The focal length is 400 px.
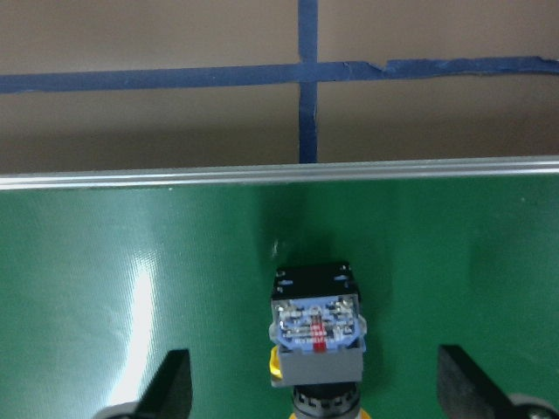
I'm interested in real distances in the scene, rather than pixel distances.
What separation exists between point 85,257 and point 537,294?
0.660 ft

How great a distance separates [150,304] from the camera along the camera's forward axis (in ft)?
0.612

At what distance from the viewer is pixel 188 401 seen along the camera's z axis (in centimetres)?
14.2

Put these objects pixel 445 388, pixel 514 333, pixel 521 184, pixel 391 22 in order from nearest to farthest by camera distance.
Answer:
pixel 445 388 → pixel 521 184 → pixel 514 333 → pixel 391 22

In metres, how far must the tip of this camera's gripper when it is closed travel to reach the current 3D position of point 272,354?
0.025

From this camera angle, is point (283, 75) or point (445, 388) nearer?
point (445, 388)

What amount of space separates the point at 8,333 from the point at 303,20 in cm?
21.4

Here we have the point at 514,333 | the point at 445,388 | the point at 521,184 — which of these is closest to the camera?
the point at 445,388

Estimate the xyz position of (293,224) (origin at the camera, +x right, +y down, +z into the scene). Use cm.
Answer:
(0.4, 0.8, 17.2)

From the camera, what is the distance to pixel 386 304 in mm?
182

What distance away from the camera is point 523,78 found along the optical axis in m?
0.214

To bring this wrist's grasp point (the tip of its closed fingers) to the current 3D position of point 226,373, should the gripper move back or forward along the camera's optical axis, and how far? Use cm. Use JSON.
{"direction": "forward", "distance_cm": 3.6}

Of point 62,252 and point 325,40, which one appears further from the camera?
point 325,40

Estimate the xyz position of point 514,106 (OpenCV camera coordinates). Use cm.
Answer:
(12.5, -5.5, 21.8)

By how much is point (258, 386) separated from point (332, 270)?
0.073 meters

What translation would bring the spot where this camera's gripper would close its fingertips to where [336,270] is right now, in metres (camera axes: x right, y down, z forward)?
(0.011, -0.033, 0.012)

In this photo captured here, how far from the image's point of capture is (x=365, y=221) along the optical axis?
17.0cm

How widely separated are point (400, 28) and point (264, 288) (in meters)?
0.149

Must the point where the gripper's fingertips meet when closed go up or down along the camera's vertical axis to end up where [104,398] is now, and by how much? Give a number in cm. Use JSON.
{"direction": "down", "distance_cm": 3.6}

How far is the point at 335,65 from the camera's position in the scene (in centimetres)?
21.6

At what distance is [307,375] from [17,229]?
0.461 ft

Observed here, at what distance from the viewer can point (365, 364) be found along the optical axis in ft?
0.625

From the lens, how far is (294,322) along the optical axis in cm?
15.8

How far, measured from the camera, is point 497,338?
18.4 cm

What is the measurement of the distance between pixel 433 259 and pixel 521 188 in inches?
1.78

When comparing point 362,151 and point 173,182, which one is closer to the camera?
point 173,182

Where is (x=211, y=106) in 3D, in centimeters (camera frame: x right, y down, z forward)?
(-4.1, -5.6, 22.6)
